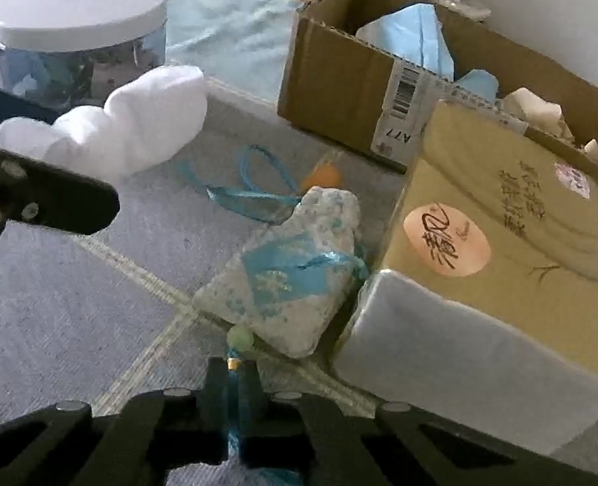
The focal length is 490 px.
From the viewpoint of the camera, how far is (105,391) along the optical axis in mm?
154

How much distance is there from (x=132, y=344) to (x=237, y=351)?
0.039 metres

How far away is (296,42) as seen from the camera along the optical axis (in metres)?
0.250

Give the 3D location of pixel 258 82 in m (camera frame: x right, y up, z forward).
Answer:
(-0.026, 0.109, 0.322)

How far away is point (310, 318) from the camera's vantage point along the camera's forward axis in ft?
0.562

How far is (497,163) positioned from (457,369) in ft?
0.303

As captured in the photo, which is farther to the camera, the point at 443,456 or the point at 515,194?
the point at 515,194

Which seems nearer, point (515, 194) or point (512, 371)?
point (512, 371)

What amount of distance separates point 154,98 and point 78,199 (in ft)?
0.208

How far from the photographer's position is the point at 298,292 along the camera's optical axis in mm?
177

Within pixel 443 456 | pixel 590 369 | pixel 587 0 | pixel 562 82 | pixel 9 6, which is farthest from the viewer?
pixel 587 0

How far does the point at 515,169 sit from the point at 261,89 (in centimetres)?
18.3

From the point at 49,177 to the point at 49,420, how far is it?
0.238 feet

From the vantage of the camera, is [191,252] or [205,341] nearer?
[205,341]

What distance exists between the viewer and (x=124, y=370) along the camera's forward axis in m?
0.161

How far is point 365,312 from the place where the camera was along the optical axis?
0.150 metres

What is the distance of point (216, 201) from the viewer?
231 mm

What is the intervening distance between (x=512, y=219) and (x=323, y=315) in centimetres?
7.8

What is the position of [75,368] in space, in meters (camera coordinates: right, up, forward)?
(-0.078, -0.044, 0.157)

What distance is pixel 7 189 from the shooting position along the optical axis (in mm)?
102

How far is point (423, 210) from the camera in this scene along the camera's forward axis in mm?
160

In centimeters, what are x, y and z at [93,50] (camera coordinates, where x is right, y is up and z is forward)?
(-9.5, 9.3, 20.7)

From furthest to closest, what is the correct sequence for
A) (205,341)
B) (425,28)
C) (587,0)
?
(587,0), (425,28), (205,341)
